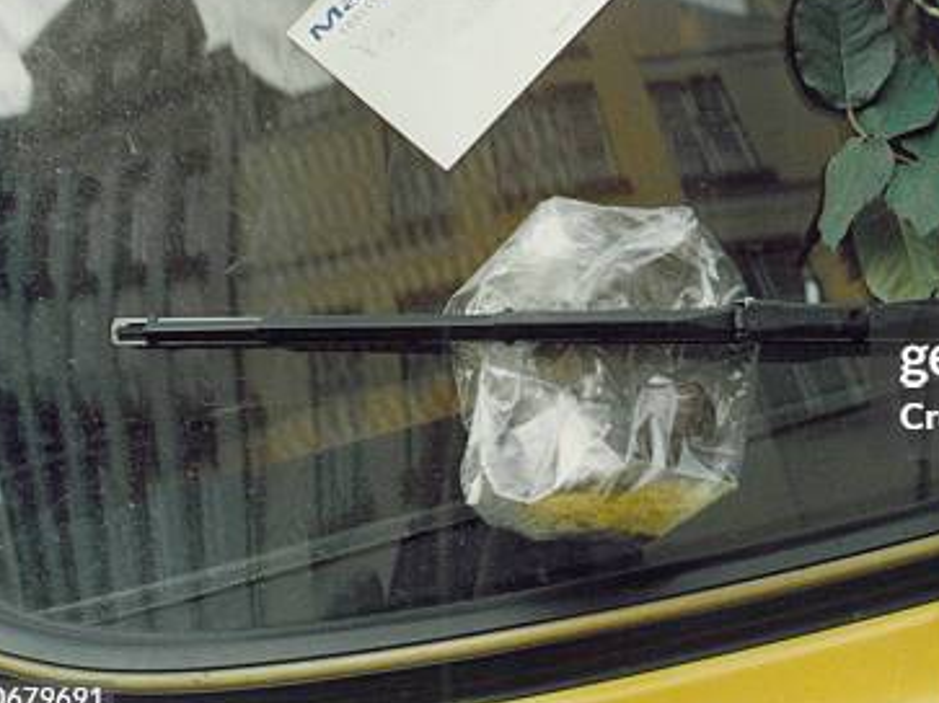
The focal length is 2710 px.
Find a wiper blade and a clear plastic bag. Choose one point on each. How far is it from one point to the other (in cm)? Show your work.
Wiper blade: at (629, 332), depth ≈ 90.6 cm
Clear plastic bag: at (601, 394), depth ≈ 90.7 cm
Offset in the image plane ≈ 2.3 cm
Depth offset = 90.7 - 90.6 = 0.1 cm
Straight-line distance = sqrt(offset in the image plane^2 + depth offset^2) = sqrt(2.3^2 + 0.1^2) = 2.3 cm
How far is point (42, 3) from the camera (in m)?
1.022
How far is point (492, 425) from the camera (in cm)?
91.7
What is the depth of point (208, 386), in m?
0.957
